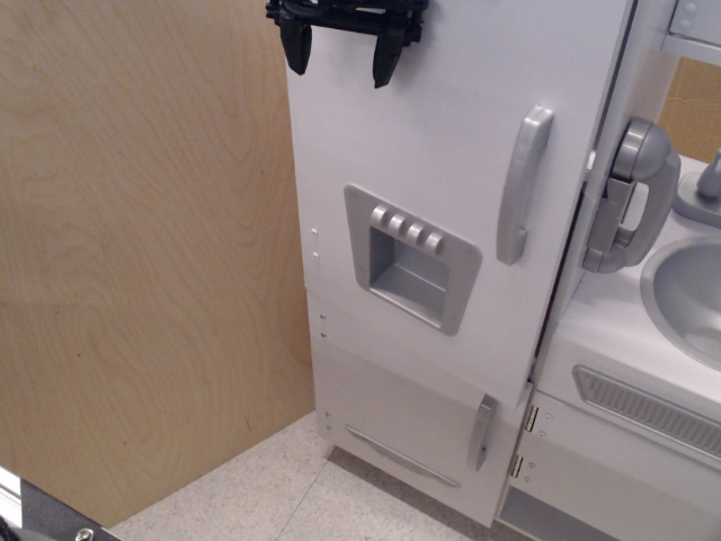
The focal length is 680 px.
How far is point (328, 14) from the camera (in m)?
0.443
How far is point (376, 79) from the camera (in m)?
0.476
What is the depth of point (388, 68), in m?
0.463
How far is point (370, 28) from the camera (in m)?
0.445
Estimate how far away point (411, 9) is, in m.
0.426
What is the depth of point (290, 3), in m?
0.434
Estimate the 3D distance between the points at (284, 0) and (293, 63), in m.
0.046
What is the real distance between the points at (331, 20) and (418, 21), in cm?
5.6
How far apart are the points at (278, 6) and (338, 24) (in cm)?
4.0
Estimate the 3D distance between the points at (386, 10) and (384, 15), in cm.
2.2
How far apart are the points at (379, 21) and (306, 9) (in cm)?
4.7
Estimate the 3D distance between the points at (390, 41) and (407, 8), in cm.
2.3
